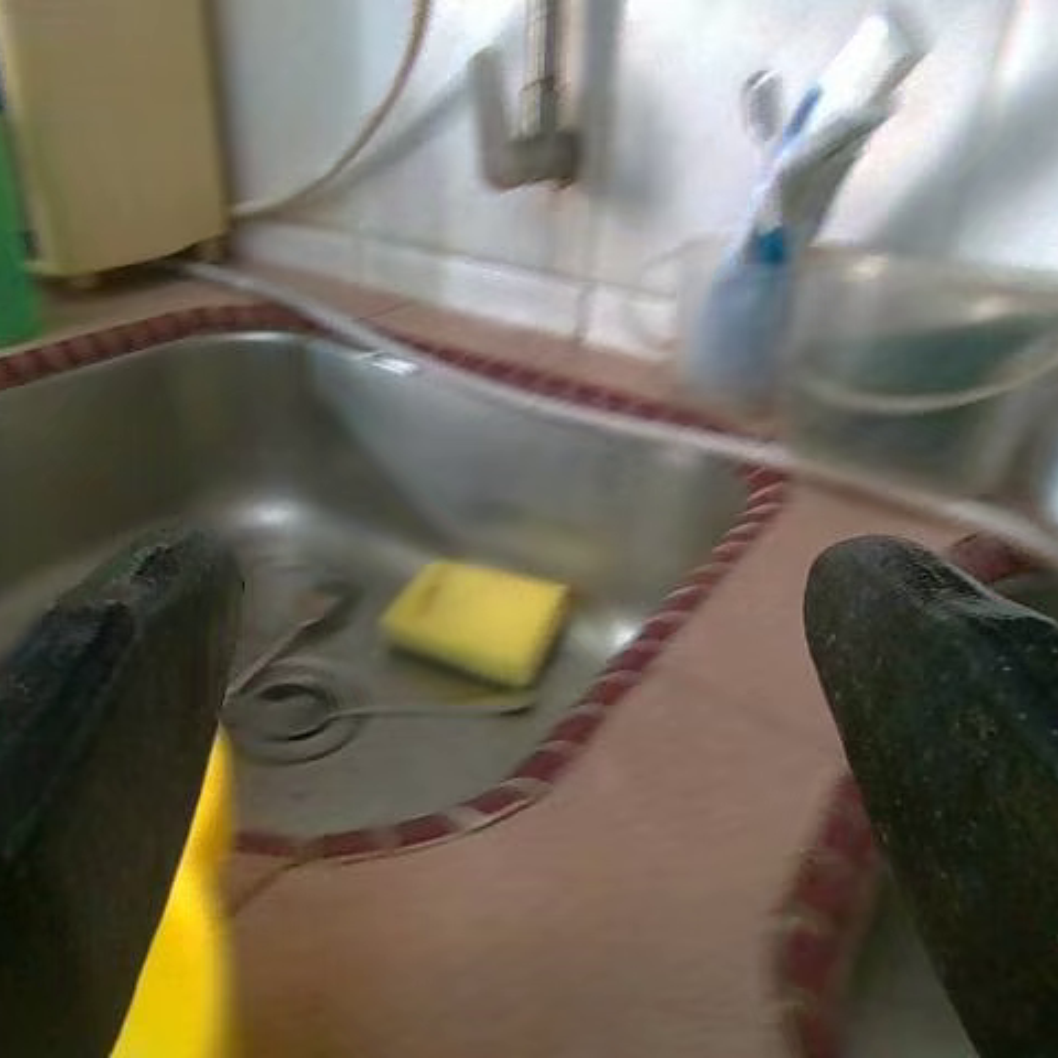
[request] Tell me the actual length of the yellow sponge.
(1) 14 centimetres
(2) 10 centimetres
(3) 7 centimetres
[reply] 2
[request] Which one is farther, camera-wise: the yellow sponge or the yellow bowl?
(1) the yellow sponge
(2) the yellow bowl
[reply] 1
